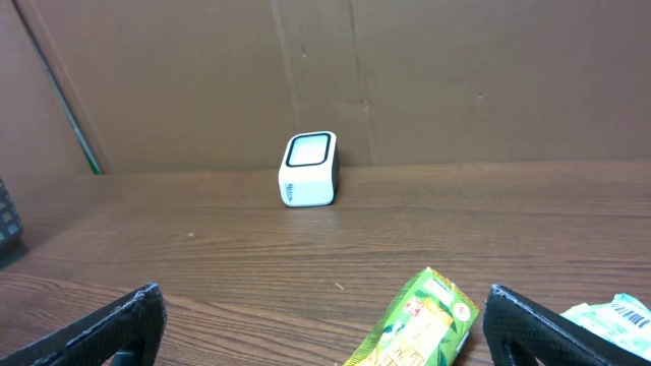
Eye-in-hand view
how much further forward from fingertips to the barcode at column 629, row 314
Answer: 11.4 cm.
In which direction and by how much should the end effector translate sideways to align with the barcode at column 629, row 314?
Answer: Right 23.1 cm.
